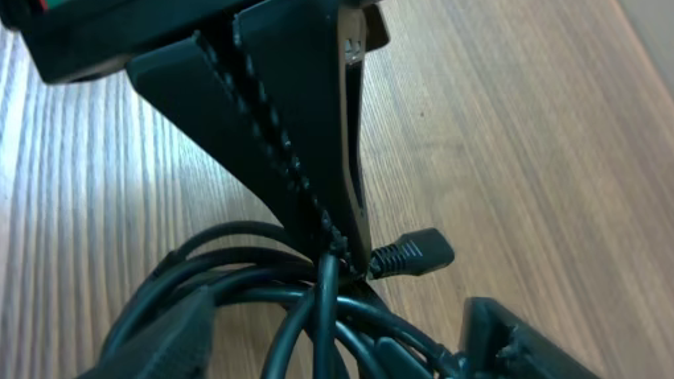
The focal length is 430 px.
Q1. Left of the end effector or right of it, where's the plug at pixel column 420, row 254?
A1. Going by the photo, right.

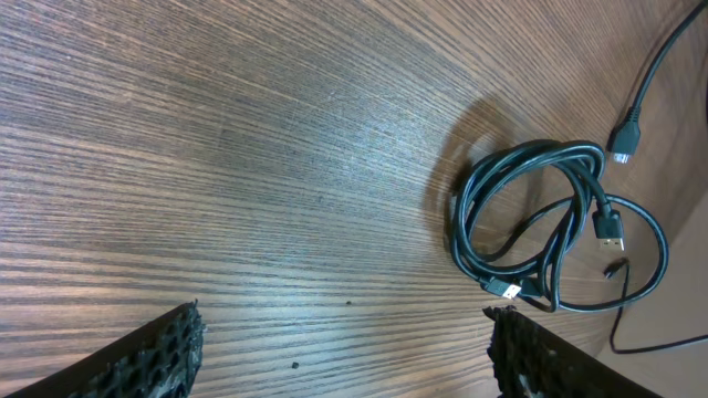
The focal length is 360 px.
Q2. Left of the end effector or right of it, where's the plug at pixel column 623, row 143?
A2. Going by the photo, right.

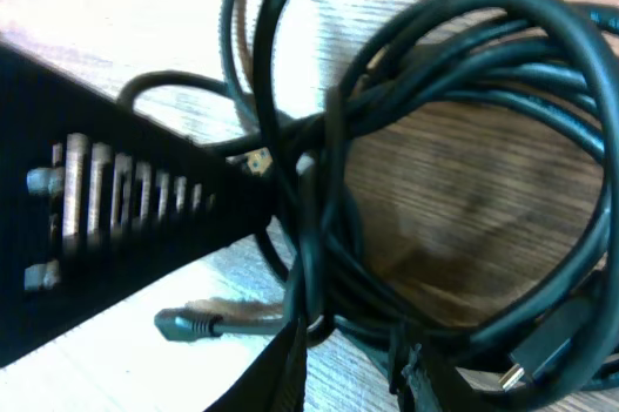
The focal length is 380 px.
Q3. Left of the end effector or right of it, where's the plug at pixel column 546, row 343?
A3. Going by the photo, right.

